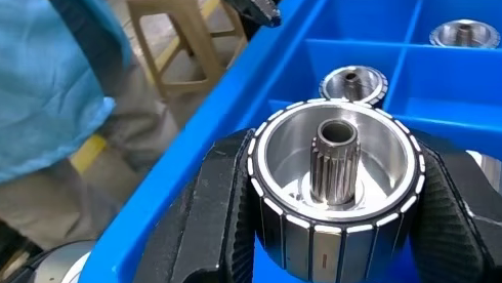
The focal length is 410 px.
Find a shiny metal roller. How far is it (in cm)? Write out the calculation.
Pixel: (337, 168)
Opposite edges: (252, 192), (420, 192)
Size in the image = 420 - 252 = 168 px
True size ~ 3.1 cm
Distance from the camera = focal length * true size / size in the image = 410 * 3.1 / 168 = 7.6 cm
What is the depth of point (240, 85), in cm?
18.0
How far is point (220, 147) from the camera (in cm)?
8.4
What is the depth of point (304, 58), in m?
0.22
